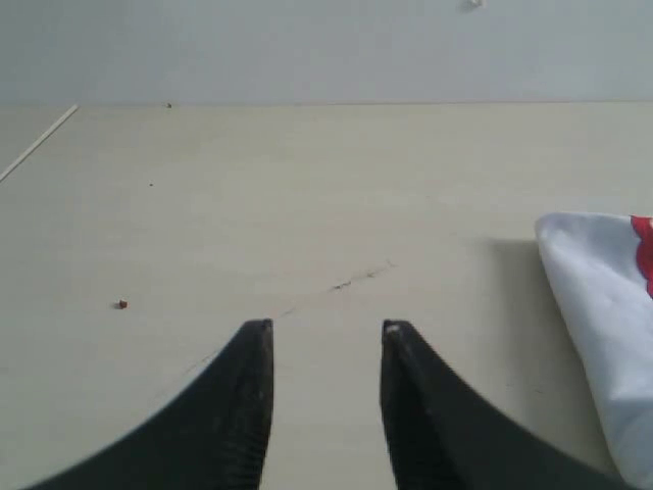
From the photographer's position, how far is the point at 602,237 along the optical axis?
38.0 centimetres

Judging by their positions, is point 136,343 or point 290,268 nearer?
point 136,343

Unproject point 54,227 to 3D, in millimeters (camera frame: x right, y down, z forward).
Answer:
(-244, 4, 460)

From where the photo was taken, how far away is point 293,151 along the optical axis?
0.569 m

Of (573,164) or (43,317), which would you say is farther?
(573,164)

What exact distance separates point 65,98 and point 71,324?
0.433 meters

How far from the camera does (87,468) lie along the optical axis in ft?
0.205

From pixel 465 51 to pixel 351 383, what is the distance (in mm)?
474

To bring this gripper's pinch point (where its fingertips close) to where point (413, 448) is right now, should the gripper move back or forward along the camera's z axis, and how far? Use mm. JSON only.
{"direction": "back", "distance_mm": 21}

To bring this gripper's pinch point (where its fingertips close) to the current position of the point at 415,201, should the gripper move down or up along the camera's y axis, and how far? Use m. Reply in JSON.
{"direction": "up", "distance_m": 0.052}

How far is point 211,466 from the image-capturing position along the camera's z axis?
74 millimetres

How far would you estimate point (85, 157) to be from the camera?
56.8cm

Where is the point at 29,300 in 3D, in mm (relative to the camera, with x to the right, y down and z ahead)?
(-223, 59, 384)

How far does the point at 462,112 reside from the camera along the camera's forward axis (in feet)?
2.112

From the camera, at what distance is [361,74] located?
2.135ft

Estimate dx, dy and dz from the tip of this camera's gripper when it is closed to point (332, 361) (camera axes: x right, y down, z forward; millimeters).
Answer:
(3, 58, 205)

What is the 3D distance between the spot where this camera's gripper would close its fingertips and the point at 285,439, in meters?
0.188

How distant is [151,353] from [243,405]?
26.6 centimetres

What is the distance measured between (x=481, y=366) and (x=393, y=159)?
0.918 feet

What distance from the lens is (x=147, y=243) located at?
1.431ft

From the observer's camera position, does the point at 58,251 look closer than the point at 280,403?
No

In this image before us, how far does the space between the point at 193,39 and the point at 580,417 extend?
1.864ft

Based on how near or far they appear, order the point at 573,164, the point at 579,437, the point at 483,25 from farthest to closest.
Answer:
the point at 483,25 > the point at 573,164 > the point at 579,437

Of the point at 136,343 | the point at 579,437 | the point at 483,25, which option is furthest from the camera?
the point at 483,25

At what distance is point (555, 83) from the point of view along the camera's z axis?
2.140 ft

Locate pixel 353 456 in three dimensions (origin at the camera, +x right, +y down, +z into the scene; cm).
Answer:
(1.6, 12.7, 27.5)

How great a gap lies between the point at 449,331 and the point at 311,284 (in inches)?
4.24
